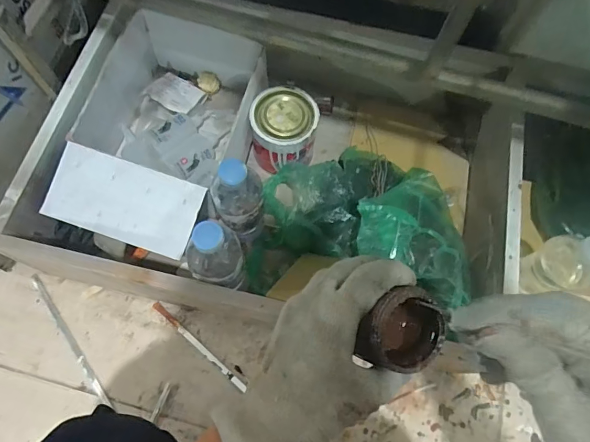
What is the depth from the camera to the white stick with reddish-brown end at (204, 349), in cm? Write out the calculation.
Edge pixels: (153, 303), (246, 390)
Physical size across the view ~ 18.3 cm
Size in pixels = sqrt((246 - 153)**2 + (390 - 303)**2) = 127 px
Focal length ~ 410 px
Distance from the camera = focal length * physical size / size in pixels = 410 * 18.3 / 127 = 59.1 cm
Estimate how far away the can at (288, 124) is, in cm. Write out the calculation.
Edge pixels: (276, 86), (276, 172)
Physical size across the view ~ 13.2 cm
Size in pixels = 172 - 86 = 86 px
Distance from the camera = focal length * physical size / size in pixels = 410 * 13.2 / 86 = 62.9 cm
